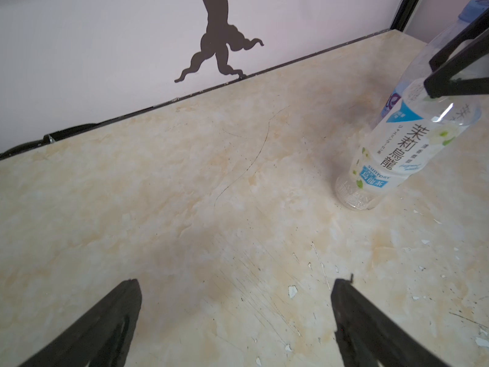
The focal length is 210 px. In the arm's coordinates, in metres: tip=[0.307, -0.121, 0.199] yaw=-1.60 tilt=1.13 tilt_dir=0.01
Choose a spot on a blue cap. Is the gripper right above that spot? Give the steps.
Blue cap: at (465, 16)
Where the gripper would land: (243, 323)
Offset right in the picture ~ 0.289 m
Offset up in the picture ~ 0.280 m
Picture right, in the arm's axes = (cos(yaw), sin(yaw)) = (cos(-1.60), sin(-1.60)) = (-0.029, -1.000)
Picture up, in the arm's axes = (-sin(yaw), cos(yaw)) = (1.000, -0.029)
Move = offset right * picture right + offset up * picture up = 0.289 * (-0.029, -1.000) + 0.280 * (1.000, -0.029) = (0.272, -0.297) m
Target = tip + move = (0.307, -0.121) + (0.272, -0.297) = (0.579, -0.418) m
Length of the move = sqrt(0.272**2 + (-0.297)**2) = 0.403 m
Lined up (within 0.02 m)? 0.403 >= 0.02, so no
